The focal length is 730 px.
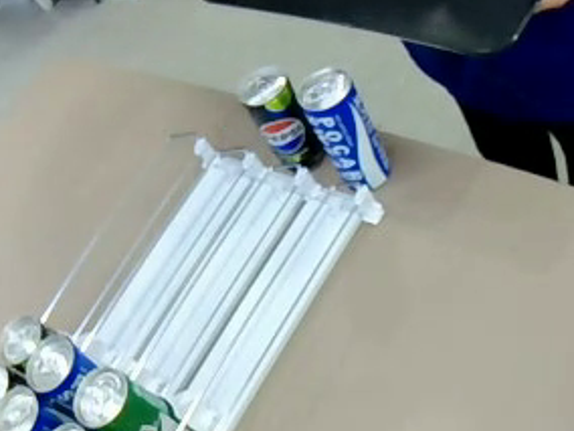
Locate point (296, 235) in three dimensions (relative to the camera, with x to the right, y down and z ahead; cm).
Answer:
(0.9, 2.0, 74.1)

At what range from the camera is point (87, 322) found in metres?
0.801

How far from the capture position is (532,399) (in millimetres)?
561

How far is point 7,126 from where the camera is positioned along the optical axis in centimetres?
110.7

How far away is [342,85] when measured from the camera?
659 millimetres

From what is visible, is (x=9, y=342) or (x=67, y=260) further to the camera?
(x=67, y=260)

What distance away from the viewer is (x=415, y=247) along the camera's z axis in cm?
68.5

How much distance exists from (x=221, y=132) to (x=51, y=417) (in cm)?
41.0

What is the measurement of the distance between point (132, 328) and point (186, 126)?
0.274 metres

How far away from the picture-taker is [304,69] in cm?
226.1

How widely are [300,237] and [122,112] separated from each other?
0.381 meters

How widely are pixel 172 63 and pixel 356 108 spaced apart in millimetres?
1998

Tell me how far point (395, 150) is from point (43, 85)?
635 mm

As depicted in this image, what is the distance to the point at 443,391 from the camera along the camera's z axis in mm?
596

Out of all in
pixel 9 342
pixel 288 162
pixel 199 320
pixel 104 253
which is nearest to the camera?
pixel 9 342

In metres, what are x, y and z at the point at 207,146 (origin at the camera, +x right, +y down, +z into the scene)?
(-0.091, -0.079, 0.838)

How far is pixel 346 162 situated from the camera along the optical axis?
2.334ft

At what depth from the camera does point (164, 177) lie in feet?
2.877

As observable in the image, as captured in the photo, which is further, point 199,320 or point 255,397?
point 199,320

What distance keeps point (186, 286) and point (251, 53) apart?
1.749 m

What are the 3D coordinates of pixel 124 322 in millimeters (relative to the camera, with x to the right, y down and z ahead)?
(-175, 111, 771)

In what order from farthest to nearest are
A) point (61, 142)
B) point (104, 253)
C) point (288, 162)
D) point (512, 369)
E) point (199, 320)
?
1. point (61, 142)
2. point (104, 253)
3. point (288, 162)
4. point (199, 320)
5. point (512, 369)
